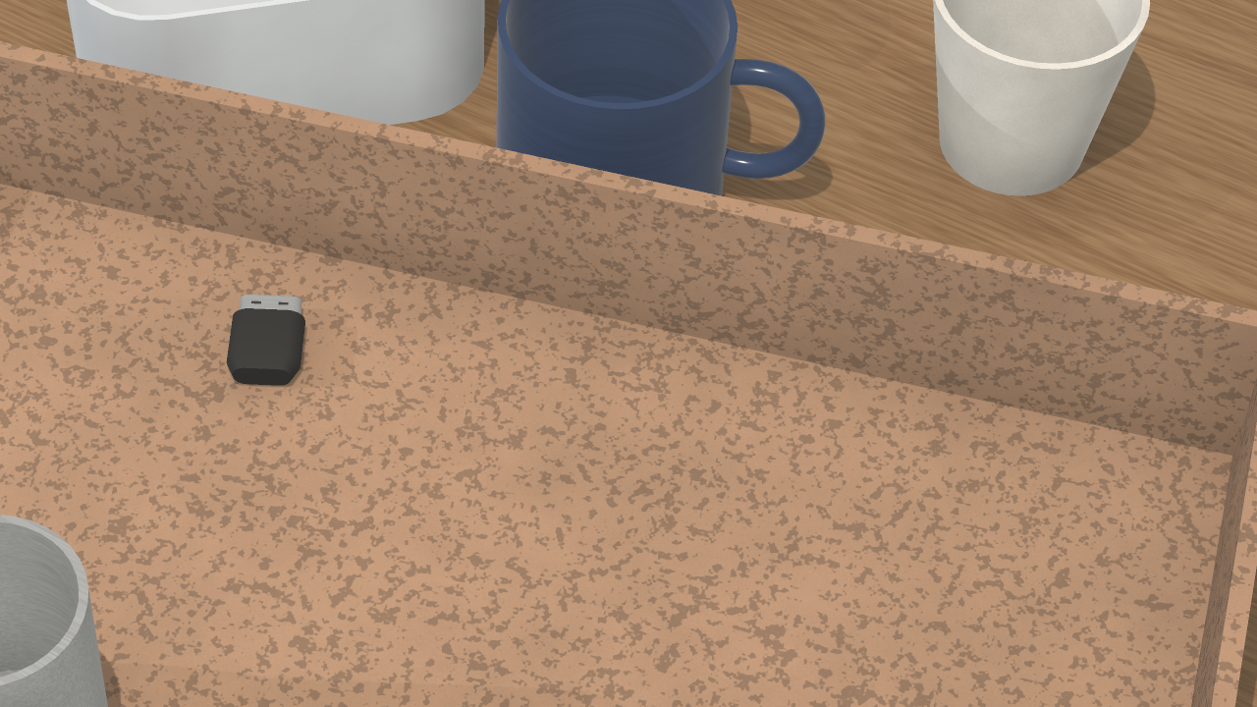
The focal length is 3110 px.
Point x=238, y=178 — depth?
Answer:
116.6 cm
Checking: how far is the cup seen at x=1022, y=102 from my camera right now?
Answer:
117.3 cm
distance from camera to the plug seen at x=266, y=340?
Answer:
114.5 cm
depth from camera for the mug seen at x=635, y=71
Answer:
123.3 cm
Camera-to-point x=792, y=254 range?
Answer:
112.1 cm
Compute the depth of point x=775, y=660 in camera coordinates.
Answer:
107.8 cm
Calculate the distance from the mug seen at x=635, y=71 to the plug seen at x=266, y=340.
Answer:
19.4 cm
